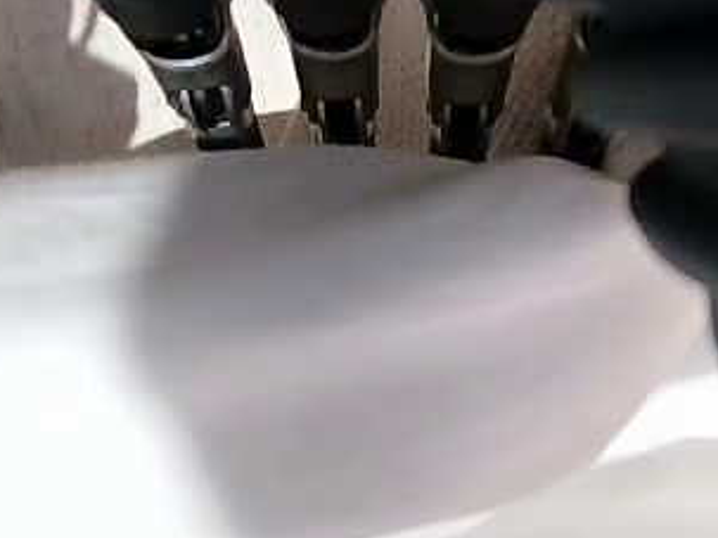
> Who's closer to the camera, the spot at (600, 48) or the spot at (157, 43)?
spot at (600, 48)
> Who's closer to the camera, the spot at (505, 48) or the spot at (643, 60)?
spot at (643, 60)
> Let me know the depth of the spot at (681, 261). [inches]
2.8
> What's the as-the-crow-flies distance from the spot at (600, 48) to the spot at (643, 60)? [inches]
0.2
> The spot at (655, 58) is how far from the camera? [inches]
2.4
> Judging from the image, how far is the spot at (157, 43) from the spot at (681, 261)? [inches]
3.6
